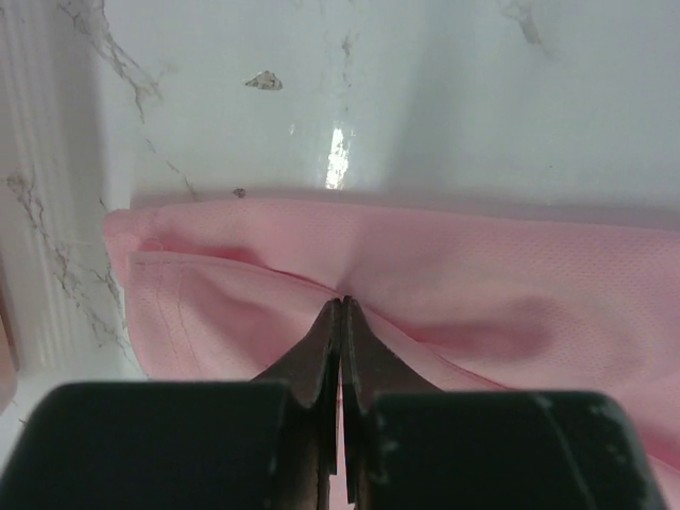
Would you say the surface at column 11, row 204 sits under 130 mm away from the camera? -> Nope
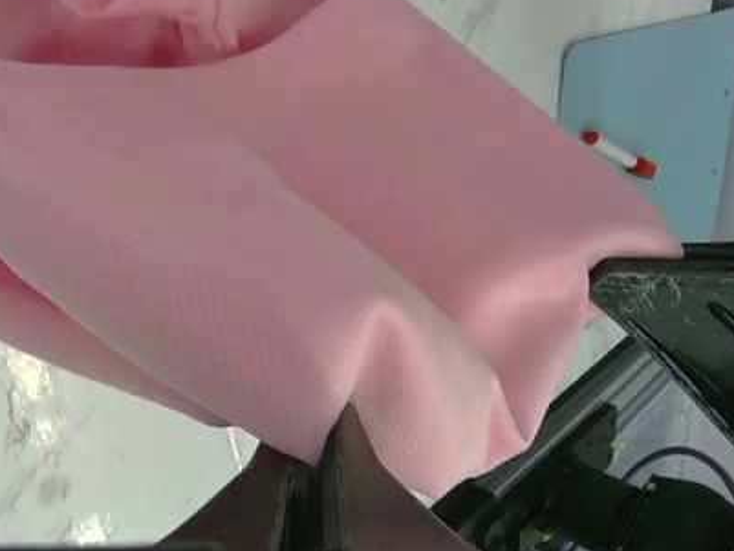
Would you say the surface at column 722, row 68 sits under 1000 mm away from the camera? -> Yep
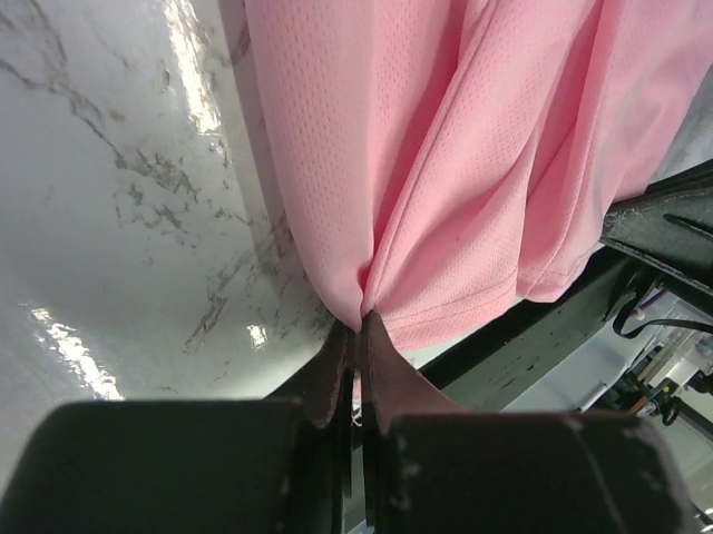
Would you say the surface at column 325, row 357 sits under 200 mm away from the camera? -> Yep
